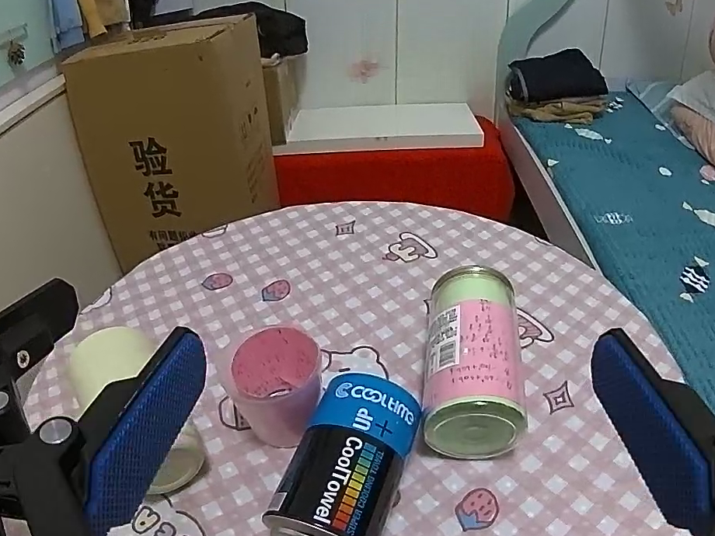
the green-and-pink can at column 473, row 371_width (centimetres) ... 6
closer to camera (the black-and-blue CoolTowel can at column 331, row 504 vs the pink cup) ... black-and-blue CoolTowel can
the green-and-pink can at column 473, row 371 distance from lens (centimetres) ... 28
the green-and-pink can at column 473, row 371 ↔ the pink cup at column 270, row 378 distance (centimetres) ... 13
